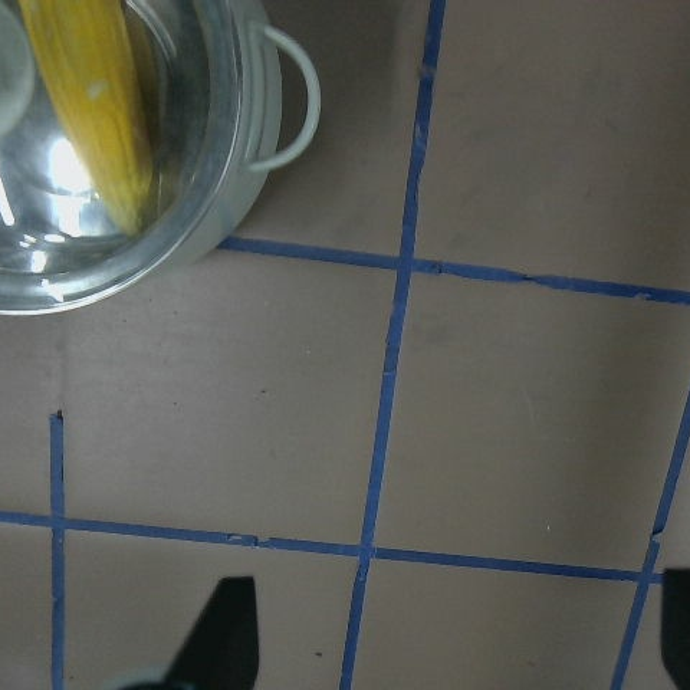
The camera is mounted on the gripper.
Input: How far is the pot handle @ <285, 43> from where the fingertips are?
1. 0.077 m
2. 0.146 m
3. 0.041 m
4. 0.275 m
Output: 4.
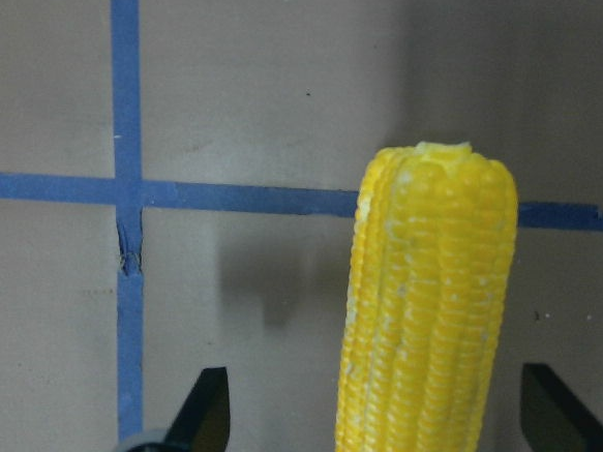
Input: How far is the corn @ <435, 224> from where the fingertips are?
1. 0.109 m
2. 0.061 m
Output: 2.
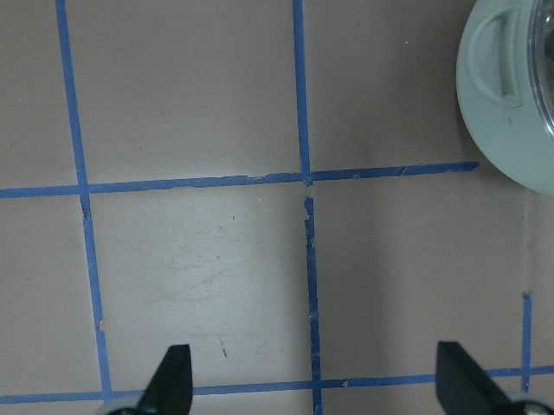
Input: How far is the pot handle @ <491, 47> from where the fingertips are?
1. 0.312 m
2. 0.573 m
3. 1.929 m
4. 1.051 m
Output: 1.
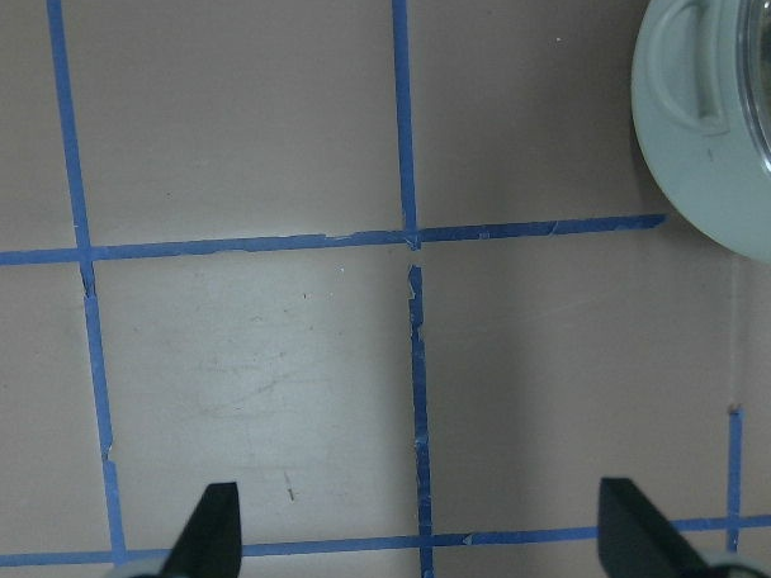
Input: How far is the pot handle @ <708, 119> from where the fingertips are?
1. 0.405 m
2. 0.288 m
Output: 2.
